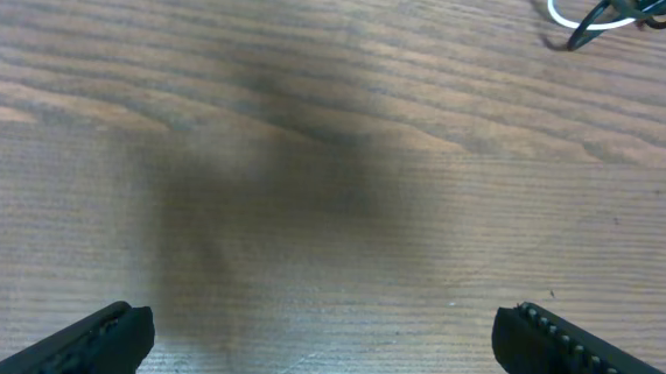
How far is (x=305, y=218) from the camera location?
19.2cm

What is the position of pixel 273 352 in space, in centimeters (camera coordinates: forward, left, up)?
(17.4, 2.8, -7.7)

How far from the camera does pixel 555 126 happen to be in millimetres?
234

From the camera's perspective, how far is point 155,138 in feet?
0.614

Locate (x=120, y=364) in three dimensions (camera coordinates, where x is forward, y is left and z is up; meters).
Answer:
(0.085, 0.049, -0.041)

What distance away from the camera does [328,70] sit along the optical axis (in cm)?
21.4

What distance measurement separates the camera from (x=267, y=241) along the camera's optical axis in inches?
7.30

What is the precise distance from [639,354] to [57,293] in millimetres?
297

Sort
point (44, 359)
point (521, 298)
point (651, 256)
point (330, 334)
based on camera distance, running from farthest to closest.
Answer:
1. point (651, 256)
2. point (521, 298)
3. point (330, 334)
4. point (44, 359)

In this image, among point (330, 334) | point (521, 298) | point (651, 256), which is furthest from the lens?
point (651, 256)

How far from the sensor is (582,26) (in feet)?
0.694

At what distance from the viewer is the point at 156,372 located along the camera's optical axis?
0.536ft

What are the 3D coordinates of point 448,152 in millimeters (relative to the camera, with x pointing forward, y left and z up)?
(216, -65, 20)

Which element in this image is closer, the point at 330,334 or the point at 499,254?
the point at 330,334

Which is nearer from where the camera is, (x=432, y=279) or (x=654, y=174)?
(x=432, y=279)

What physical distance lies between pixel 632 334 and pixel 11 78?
1.155 ft

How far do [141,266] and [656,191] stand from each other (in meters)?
0.297

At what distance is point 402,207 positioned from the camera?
0.203 metres

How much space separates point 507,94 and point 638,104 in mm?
95

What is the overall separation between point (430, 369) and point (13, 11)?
0.278 metres

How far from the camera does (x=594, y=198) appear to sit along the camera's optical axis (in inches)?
8.91

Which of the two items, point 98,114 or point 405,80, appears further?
point 405,80

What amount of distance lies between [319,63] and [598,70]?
0.186m
